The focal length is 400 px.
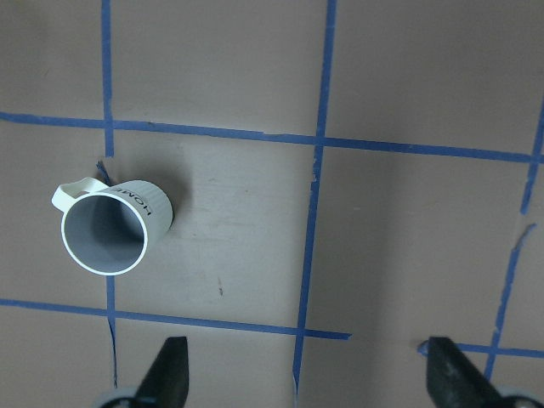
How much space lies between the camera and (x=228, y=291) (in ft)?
1.631

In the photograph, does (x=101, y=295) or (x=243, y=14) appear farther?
(x=101, y=295)

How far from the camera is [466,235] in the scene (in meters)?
0.468

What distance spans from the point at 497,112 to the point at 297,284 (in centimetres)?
29.9

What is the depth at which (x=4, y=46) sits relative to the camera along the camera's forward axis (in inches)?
17.24

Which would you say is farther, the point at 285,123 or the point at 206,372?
the point at 206,372

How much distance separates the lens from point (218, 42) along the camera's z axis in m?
0.429

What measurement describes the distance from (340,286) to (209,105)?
0.868ft

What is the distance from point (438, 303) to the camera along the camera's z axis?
489 mm

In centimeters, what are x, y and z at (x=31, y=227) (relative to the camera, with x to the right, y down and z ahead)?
(-30.5, 2.9, 48.8)

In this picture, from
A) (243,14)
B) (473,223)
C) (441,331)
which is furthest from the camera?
(441,331)

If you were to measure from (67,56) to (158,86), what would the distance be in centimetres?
10.5

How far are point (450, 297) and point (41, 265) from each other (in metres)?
0.511

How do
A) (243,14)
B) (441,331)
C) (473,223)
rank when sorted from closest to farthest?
1. (243,14)
2. (473,223)
3. (441,331)

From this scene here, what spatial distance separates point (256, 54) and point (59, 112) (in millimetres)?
234

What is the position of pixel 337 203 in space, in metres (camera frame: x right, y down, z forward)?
(0.068, 0.000, 0.466)

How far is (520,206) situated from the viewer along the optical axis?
458 mm

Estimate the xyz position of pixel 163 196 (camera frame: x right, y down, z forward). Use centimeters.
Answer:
(-13.3, -0.8, 45.8)

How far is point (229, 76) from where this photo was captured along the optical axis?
17.21 inches

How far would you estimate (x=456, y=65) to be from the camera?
42.5cm

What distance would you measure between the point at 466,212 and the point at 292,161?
0.210 m

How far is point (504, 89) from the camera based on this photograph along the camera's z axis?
42.9cm
